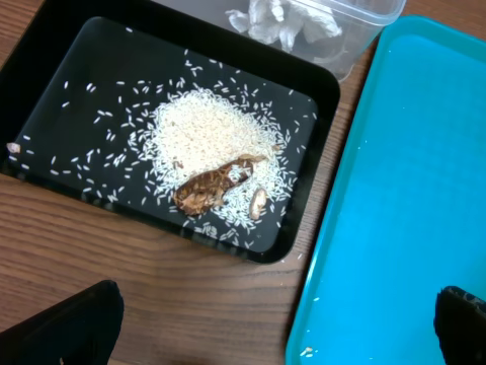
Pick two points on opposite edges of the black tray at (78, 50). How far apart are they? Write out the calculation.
Actual size ~ 26.8 cm
Edges: (6, 62), (314, 170)
Apparent size = sqrt((314 - 6)**2 + (170 - 62)**2) = 326 px
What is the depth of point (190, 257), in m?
0.289
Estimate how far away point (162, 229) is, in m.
0.273
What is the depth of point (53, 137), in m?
0.290
